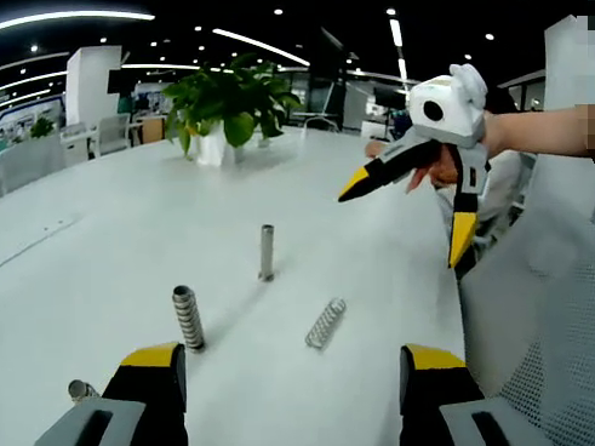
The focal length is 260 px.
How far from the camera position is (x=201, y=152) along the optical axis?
25.29 inches

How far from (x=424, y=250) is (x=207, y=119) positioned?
53.3 cm

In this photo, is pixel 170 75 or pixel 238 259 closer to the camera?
pixel 238 259

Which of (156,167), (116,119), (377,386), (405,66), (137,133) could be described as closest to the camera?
(377,386)

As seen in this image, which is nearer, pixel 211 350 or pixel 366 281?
pixel 211 350

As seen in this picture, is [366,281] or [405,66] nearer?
[366,281]

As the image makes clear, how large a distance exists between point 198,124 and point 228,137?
108mm

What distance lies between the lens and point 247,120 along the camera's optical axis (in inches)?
22.28

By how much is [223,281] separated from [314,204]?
0.252 meters

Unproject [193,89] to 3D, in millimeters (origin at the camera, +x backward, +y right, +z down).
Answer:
(-548, -258, -343)

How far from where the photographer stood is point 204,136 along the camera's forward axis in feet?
1.997

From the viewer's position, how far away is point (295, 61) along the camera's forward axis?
17.617 ft

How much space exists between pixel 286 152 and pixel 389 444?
870mm

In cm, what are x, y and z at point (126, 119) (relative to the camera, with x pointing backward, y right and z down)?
(-245.5, -206.6, -131.1)

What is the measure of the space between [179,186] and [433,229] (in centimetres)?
49.9

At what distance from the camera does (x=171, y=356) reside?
0.284 feet

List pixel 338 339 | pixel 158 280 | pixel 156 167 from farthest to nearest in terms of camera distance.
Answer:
1. pixel 156 167
2. pixel 158 280
3. pixel 338 339

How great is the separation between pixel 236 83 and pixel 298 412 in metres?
0.608

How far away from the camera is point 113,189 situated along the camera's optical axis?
463 mm

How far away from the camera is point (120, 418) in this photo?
45 millimetres

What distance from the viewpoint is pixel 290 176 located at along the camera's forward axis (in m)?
0.602

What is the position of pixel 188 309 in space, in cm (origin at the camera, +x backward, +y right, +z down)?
(-14.9, -7.1, 5.6)

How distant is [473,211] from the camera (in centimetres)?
19.2
